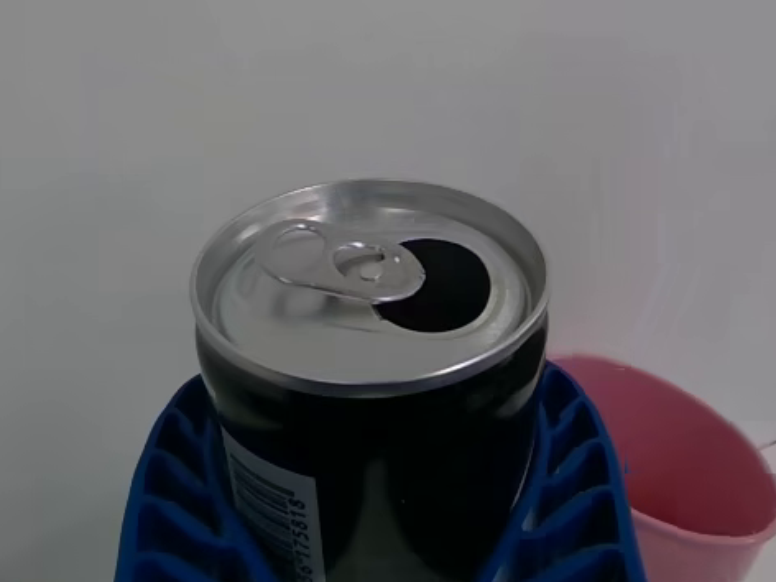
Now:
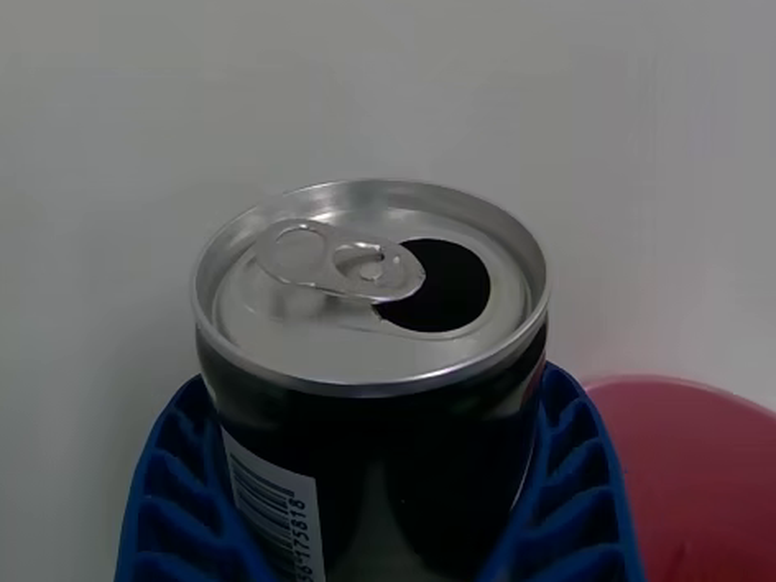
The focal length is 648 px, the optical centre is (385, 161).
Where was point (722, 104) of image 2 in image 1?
[665, 163]
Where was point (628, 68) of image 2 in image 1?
[603, 127]
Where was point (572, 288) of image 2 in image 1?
[552, 273]
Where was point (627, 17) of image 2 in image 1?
[604, 94]
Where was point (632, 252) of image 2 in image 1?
[595, 257]
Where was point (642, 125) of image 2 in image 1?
[608, 167]
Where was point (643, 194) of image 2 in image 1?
[606, 216]
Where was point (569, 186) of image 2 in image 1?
[557, 199]
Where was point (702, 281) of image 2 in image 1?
[644, 294]
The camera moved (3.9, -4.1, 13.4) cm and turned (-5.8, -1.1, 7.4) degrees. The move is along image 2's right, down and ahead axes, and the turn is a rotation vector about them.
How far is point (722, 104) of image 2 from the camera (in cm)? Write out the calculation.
Match in image 1: (665, 163)
Lens distortion: small
With the camera's turn undone = (665, 163) rotated by (5.8, 1.1, -7.4) degrees = (676, 60)
Disparity in x = 676 − 722 = -46 px
Pixels from centre = 676 − 385 = 291 px
Depth = (focal length × move right − pixels from centre × move ahead) / disparity = (648 × 3.9 − 291 × 13.4) / (-46) = (2527.2 − 3899.4) / (-46) = -1372.2 / (-46) = 29.8 cm
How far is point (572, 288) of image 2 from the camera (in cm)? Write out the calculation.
Match in image 1: (552, 273)
Lens distortion: small
With the camera's turn undone = (552, 273) rotated by (5.8, 1.1, -7.4) degrees = (572, 184)
Disparity in y = 184 − 288 = -104 px
Pixels from centre = 184 − 161 = 23 px
Depth = (focal length × move down − pixels from centre × move ahead) / disparity = (648 × (-4.1) − 23 × 13.4) / (-104) = (-2656.8 − 308.2) / (-104) = -2965 / (-104) = 28.5 cm
